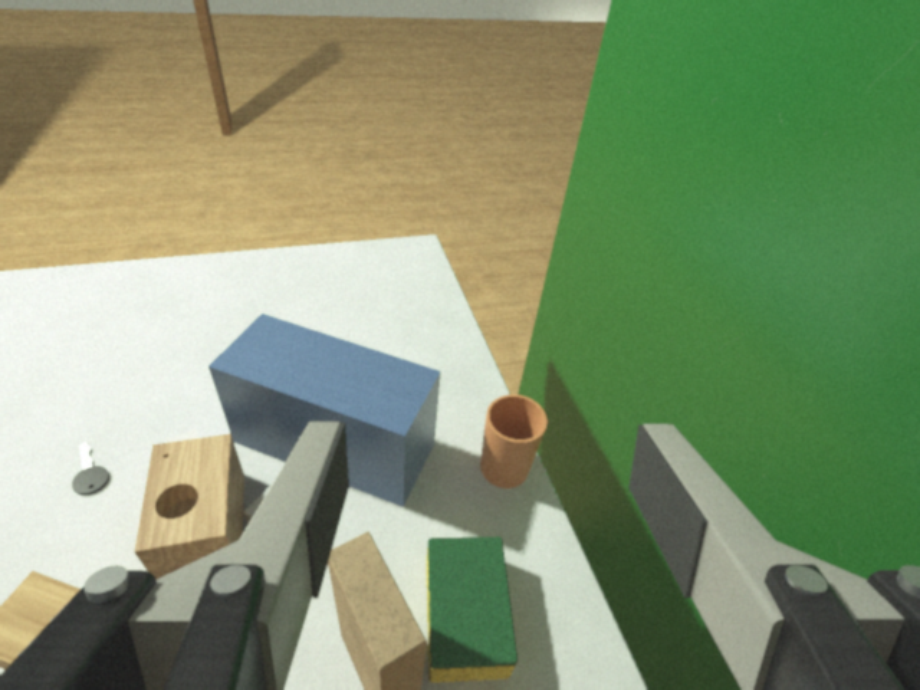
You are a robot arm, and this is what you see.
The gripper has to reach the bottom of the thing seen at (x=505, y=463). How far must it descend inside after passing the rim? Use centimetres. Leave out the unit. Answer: 7.3
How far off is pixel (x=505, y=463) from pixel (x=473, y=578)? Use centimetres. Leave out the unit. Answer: 10.4
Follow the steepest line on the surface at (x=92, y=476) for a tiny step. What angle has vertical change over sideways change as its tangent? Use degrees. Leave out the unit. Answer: 0
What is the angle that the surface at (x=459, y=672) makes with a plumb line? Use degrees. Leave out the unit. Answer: 1
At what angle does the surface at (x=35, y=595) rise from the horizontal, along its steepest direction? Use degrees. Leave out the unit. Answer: 0
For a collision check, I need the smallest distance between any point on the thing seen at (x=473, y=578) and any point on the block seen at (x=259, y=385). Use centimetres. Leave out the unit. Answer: 5.2
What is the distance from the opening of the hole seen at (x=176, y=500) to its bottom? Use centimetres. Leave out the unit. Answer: 2.3
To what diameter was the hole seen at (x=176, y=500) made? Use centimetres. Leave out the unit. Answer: 3.0
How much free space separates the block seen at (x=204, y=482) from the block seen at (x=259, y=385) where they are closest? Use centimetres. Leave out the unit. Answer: 2.5
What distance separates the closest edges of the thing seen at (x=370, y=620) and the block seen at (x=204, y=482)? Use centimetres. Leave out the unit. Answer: 9.6
